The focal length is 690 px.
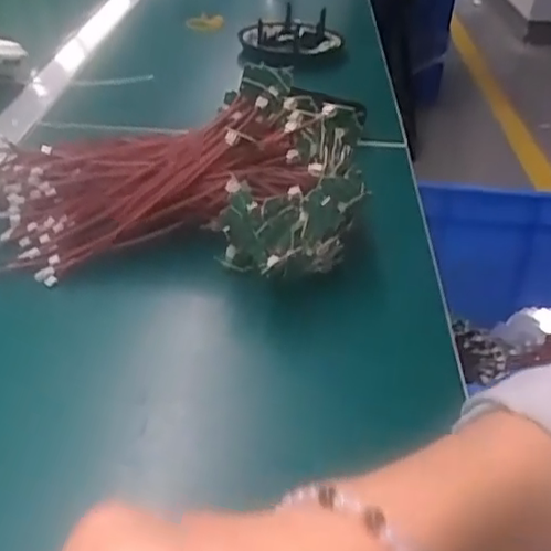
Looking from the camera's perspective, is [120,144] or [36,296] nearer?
[36,296]

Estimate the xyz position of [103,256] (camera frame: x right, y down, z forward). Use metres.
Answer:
(-0.114, -0.013, 0.458)

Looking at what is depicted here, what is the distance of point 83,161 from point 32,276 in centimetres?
9.3

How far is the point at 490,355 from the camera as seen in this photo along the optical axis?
0.941m

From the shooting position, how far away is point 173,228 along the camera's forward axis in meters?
0.472

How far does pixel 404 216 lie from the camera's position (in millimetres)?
512

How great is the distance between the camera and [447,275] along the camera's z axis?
0.971 m

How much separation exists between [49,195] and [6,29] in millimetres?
1943

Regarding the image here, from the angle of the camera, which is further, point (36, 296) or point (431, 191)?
point (431, 191)

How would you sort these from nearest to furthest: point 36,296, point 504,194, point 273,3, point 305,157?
1. point 36,296
2. point 305,157
3. point 504,194
4. point 273,3

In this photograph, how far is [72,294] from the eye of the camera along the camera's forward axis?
44.4cm

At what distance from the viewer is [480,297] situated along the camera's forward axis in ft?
3.228

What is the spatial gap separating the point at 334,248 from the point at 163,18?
0.759 meters

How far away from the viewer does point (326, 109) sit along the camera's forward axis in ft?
1.631

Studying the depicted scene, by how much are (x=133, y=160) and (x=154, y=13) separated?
699 millimetres

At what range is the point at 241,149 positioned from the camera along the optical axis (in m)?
0.480

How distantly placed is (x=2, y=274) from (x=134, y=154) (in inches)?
4.81

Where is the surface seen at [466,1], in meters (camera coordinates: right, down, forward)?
(0.709, -1.016, 2.524)

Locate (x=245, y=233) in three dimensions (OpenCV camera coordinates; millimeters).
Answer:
(-19, -27, 441)

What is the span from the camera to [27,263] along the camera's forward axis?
1.475 feet

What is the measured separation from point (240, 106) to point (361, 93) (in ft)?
1.350

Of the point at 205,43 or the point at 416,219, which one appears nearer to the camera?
the point at 416,219

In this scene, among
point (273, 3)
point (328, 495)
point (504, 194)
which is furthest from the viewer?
point (273, 3)
